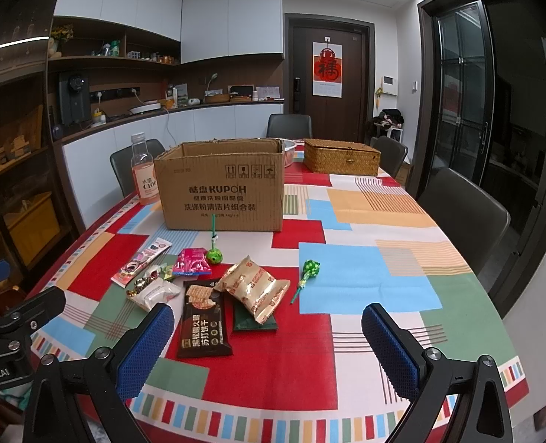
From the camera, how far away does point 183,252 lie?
0.33 meters

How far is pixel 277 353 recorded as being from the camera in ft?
0.72

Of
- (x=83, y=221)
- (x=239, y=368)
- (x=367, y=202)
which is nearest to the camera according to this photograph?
(x=239, y=368)

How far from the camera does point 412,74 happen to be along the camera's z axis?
5.149 ft

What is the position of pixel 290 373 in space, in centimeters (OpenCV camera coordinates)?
(1.9, 15.7, 19.9)

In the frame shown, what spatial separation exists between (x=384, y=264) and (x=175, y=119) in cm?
196.1

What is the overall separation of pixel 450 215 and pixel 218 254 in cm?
65.0

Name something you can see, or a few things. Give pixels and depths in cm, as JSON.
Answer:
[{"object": "white wrapped snack", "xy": [154, 294], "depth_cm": 25.9}, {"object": "dark green packet", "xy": [252, 323], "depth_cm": 24.8}]

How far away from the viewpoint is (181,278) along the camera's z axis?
0.33 meters

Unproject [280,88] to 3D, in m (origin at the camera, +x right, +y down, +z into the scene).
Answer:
(0.090, -1.410, 2.136)

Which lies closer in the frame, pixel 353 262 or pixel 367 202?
pixel 353 262

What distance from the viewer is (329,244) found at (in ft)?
1.32

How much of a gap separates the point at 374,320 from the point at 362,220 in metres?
0.42

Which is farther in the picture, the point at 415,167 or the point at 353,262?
the point at 415,167

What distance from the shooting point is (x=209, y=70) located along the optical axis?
2.07 metres

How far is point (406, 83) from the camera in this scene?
5.671 feet

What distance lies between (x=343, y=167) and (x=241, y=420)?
2.453 ft

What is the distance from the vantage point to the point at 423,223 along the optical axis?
471 millimetres
